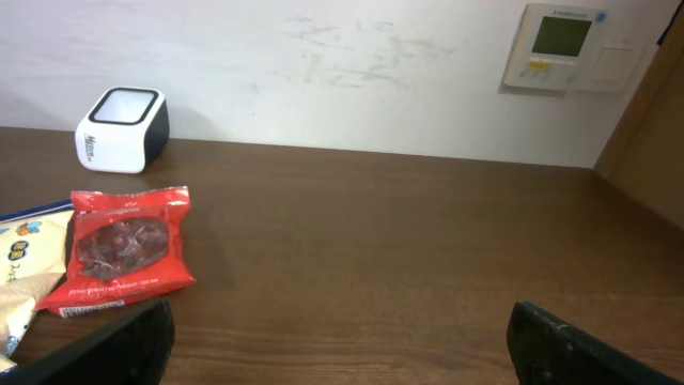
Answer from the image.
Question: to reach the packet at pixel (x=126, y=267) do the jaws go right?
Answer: no

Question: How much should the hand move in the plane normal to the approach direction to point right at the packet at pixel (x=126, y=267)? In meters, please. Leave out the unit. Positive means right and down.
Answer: (-0.181, 0.109)

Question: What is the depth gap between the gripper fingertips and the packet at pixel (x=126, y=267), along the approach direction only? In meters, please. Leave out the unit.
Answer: 0.166

